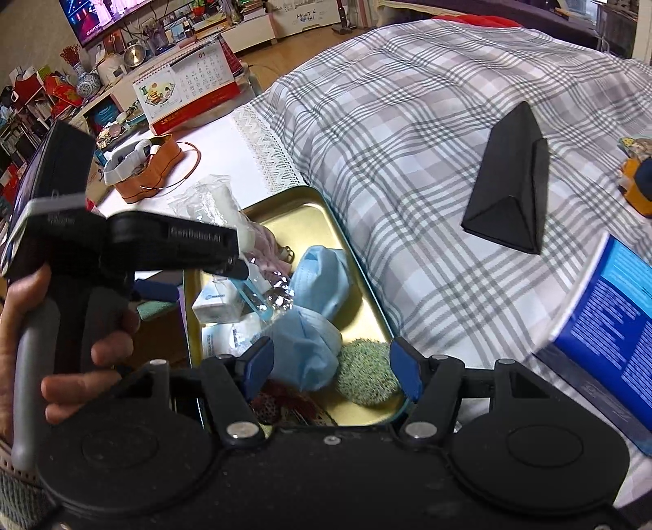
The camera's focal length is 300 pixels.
The distance from the green spiky ball at (x=367, y=371) to the black triangular case at (x=514, y=184) is 18.6 cm.
The distance between the lens and the green spiky ball at (x=367, y=371) is 23.5 cm.
Seen from the camera, the spot at (x=161, y=394) lies at a depth of 6.2 cm.
Comparing the black triangular case at (x=514, y=184) and the spot at (x=267, y=230), the more distant object is the spot at (x=267, y=230).
Relative to the camera, the desk calendar at (x=188, y=92) sits at a depth of 59.2 cm.
The depth of the spot at (x=336, y=20) is 194.2 cm.
The real-world distance between the spot at (x=108, y=89) and the desk calendar at (x=188, y=92) is approximately 207.5 cm.
